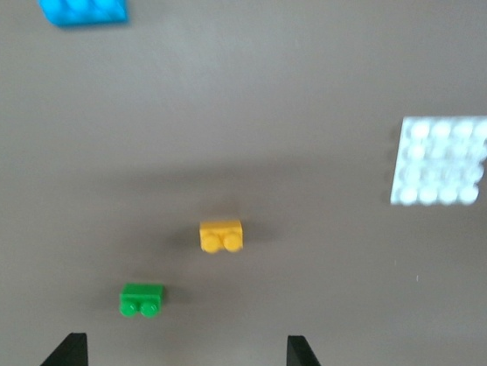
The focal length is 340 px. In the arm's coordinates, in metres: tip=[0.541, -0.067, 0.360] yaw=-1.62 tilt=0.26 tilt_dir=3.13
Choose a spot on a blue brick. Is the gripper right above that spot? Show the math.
Blue brick: pixel (78, 15)
Where the gripper would land: (199, 171)
Error right in the picture ~ -0.140 m
Error up in the picture ~ 0.204 m
Picture right, in the arm's axes = (cos(yaw), sin(yaw)) = (cos(-1.62), sin(-1.62)) = (-0.049, -0.999)
Picture up, in the arm's axes = (-sin(yaw), cos(yaw)) = (0.999, -0.049)
Move = error right * picture right + error up * picture up = -0.140 * (-0.049, -0.999) + 0.204 * (0.999, -0.049) = (0.211, 0.130) m
New position = tip + move = (0.541, -0.067) + (0.211, 0.130) = (0.752, 0.063) m
Length of the move = sqrt(0.211**2 + 0.130**2) = 0.248 m
Lined up (within 0.02 m)? 0.248 >= 0.02, so no
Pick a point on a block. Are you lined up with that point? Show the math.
Block: pixel (219, 235)
Where the gripper would land: (199, 171)
Error right in the picture ~ 0.027 m
Error up in the picture ~ -0.089 m
Picture right, in the arm's axes = (cos(yaw), sin(yaw)) = (cos(-1.62), sin(-1.62)) = (-0.049, -0.999)
Picture up, in the arm's axes = (-sin(yaw), cos(yaw)) = (0.999, -0.049)
Move = error right * picture right + error up * picture up = 0.027 * (-0.049, -0.999) + (-0.089) * (0.999, -0.049) = (-0.090, -0.023) m
New position = tip + move = (0.541, -0.067) + (-0.090, -0.023) = (0.451, -0.090) m
Length of the move = sqrt((-0.090)**2 + (-0.023)**2) = 0.093 m
Lined up (within 0.02 m)? 0.093 >= 0.02, so no
